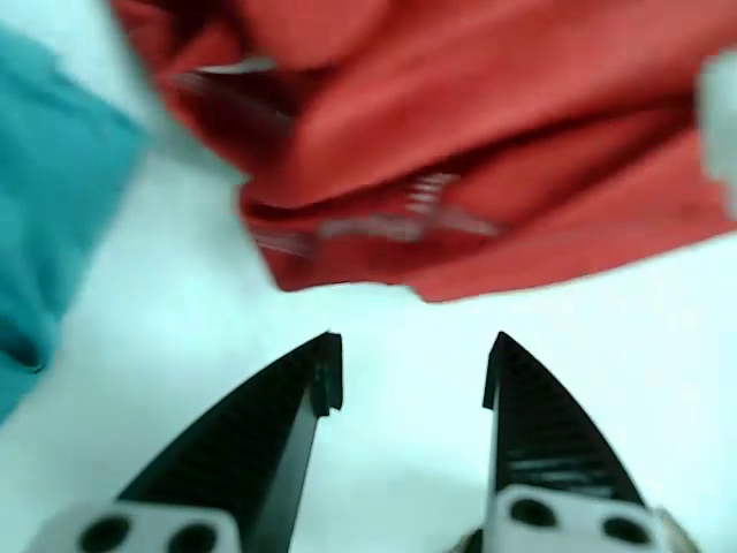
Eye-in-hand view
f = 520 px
Depth reading at the point at <536, 128>?

6 inches

Depth of the point at <92, 354> from the viewer?

7 inches

what depth is the point at <552, 130> at

6 inches

For this photo, is the point at <143, 222> or the point at <416, 107> closer to the camera?

the point at <416, 107>

I'm wondering how far the point at <138, 198> is from the point at <86, 423>.

4 inches

Would the point at <138, 198> be more than 2.6 inches from the camera in this shot?

yes

In this picture, how far from the camera is the point at <86, 423>?

8 inches

